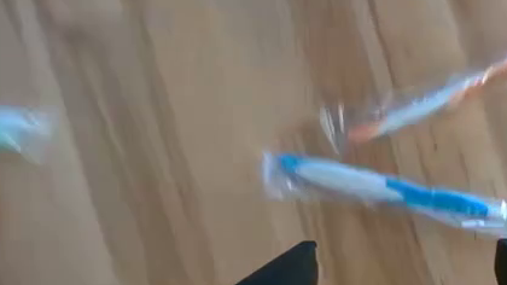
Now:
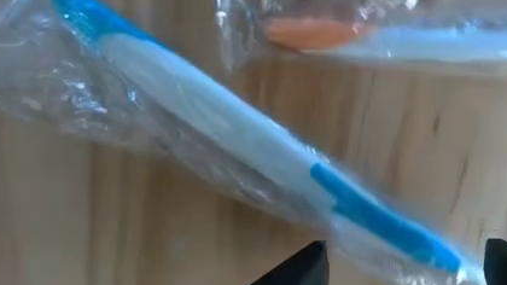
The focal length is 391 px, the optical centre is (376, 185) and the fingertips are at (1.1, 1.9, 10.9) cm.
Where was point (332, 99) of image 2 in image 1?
[383, 153]
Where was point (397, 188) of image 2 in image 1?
[432, 179]
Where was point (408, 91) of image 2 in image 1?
[414, 137]
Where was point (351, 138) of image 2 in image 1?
[399, 166]
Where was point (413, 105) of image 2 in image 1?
[419, 141]
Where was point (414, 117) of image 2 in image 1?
[423, 148]
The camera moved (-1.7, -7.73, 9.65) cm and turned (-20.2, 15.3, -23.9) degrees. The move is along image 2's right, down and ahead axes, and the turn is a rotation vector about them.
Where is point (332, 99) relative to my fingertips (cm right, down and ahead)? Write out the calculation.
In image 1: (383, 153)
Lens distortion: small
Without the rotation = (383, 153) rotated by (20.2, -15.3, 23.9) degrees = (320, -13)
Parallax in y = -13 - 99 = -112 px
Pixels from centre = -13 - 185 = -198 px
Depth = (focal length * move down - pixels from centre * move ahead) / parallax = (391 * (-7.73) - (-198) * 9.65) / (-112) = (-3022.43 - (-1910.7)) / (-112) = -1111.73 / (-112) = 9.9 cm
Right of the camera = (x - centre x) * depth / focal length = (332 - 376) * 9.9 / 391 = -1.1 cm
Down from the camera = (y - centre y) * depth / focal length = (99 - 185) * 9.9 / 391 = -2.2 cm
From the fingertips = (right, down, depth) - fingertips = (-1.1, -2.2, 9.9) - (1.1, 1.9, 10.9) = (-2.2, -4.1, -1.0) cm
Between the fingers? no
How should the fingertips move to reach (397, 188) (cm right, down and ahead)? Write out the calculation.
In image 1: (432, 179)
Lens distortion: small
Without the rotation = (432, 179) rotated by (20.2, -15.3, 23.9) degrees = (357, 41)
Parallax in y = 41 - 188 = -147 px
Pixels from centre = 41 - 185 = -144 px
Depth = (focal length * move down - pixels from centre * move ahead) / parallax = (391 * (-7.73) - (-144) * 9.65) / (-147) = (-3022.43 - (-1389.6)) / (-147) = -1632.83 / (-147) = 11.1 cm
Right of the camera = (x - centre x) * depth / focal length = (397 - 376) * 11.1 / 391 = 0.6 cm
Down from the camera = (y - centre y) * depth / focal length = (188 - 185) * 11.1 / 391 = 0.1 cm
From the fingertips = (right, down, depth) - fingertips = (0.6, 0.1, 11.1) - (1.1, 1.9, 10.9) = (-0.5, -1.8, 0.2) cm
Between the fingers? maybe
